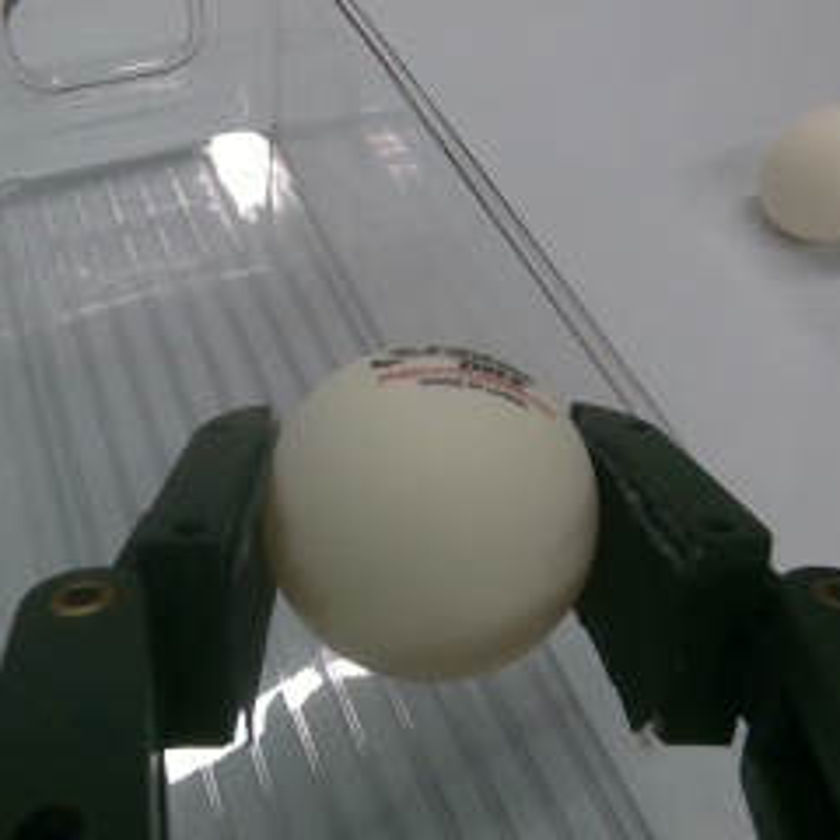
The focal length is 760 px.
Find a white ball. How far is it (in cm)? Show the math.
Position in the image: (834, 183)
Endpoints: (834, 106), (834, 236)
Size in the image = 236 - 106 = 130 px
Physical size ≈ 3.7 cm
Depth = focal length × physical size / size in the image = 760 × 3.7 / 130 = 21.6 cm
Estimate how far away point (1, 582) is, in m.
0.173
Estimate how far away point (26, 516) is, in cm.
18.2
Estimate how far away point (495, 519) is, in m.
0.068
